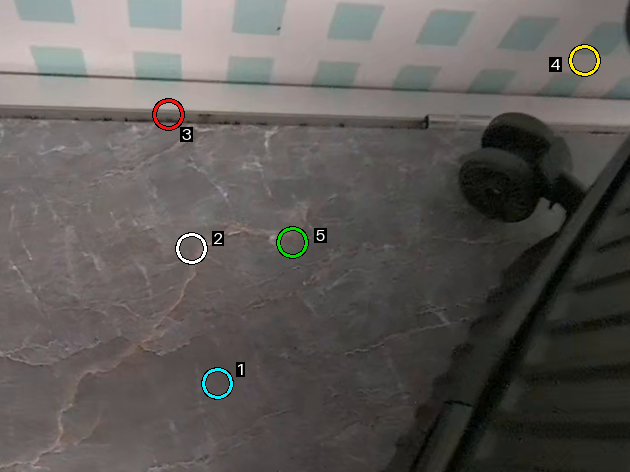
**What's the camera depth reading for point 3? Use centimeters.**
~37.4 cm

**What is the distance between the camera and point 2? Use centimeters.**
~34.1 cm

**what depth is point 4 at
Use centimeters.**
~43.2 cm

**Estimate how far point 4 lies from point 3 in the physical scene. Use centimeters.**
~28.8 cm

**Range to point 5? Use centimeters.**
~35.7 cm

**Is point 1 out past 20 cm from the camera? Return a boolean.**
true

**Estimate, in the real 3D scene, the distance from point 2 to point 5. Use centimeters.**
~6.1 cm

